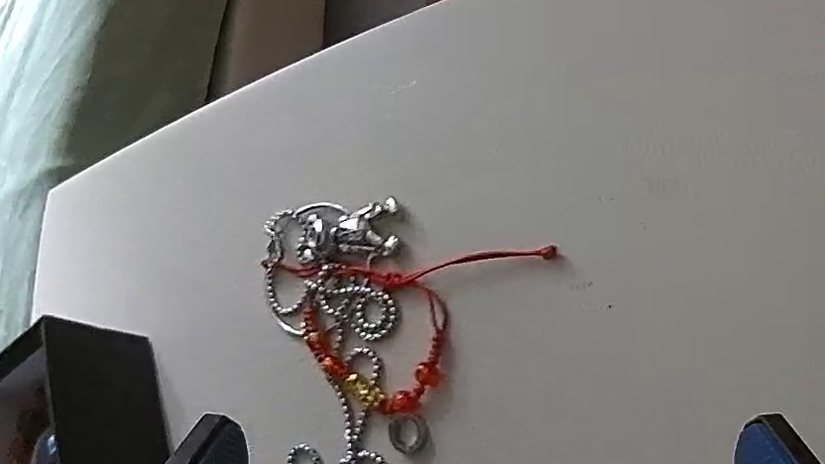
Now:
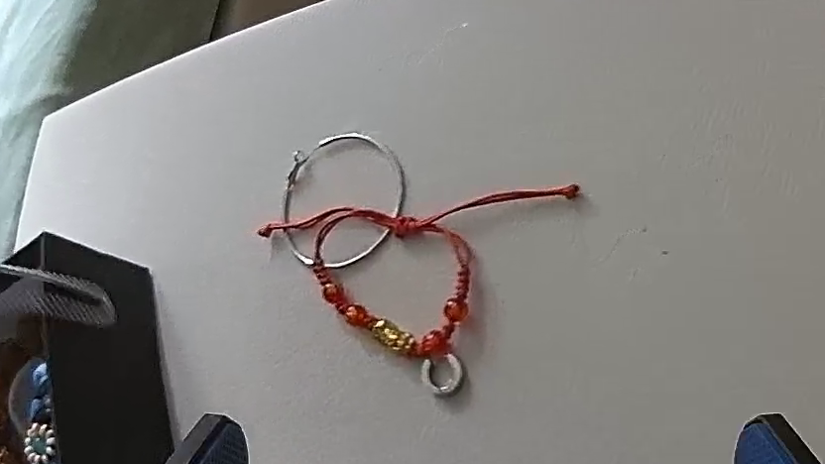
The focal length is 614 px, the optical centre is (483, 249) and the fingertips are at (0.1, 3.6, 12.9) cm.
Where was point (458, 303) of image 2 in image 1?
[432, 362]
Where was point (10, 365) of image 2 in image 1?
[31, 431]
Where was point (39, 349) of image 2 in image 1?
[49, 421]
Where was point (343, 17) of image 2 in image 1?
[322, 74]
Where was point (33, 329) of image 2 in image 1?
[45, 402]
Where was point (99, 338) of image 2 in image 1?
[103, 408]
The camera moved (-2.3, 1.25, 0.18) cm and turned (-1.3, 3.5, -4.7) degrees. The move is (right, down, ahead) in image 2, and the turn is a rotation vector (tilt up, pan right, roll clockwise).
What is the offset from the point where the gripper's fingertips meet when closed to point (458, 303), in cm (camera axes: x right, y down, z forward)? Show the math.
Same point in image 1: (432, 362)
Lens distortion: small
Without the rotation = (432, 362) rotated by (1.3, -3.5, 4.7) degrees = (386, 342)
Shift in x = 386 − 458 = -72 px
Pixels from centre = 386 − 483 = -97 px
Depth = (focal length × move right − pixels from centre × move ahead) / shift = (614 × (-2.3) − (-97) × 0.18) / (-72) = (-1412.2 − (-17.46)) / (-72) = -1394.74 / (-72) = 19.4 cm
Right of the camera = (x − centre x) × depth / focal length = (458 − 483) × 19.4 / 614 = -0.8 cm
Down from the camera = (y − centre y) × depth / focal length = (303 − 249) × 19.4 / 614 = 1.7 cm
From the fingertips = (right, down, depth) − fingertips = (-0.8, 1.7, 19.4) − (0.1, 3.6, 12.9) = (-0.9, -1.9, 6.5) cm
Between the fingers? no
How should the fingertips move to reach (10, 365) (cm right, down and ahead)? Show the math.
Same point in image 1: (31, 431)
Lens distortion: too large to triangulate
Depth by eye ≈ 21.7 cm
Right of the camera ≈ -21.8 cm
Down from the camera ≈ 5.3 cm
From the fingertips = (right, down, depth) − fingertips = (-21.8, 5.3, 21.7) − (0.1, 3.6, 12.9) = (-21.9, 1.7, 8.8) cm
Between the fingers? no
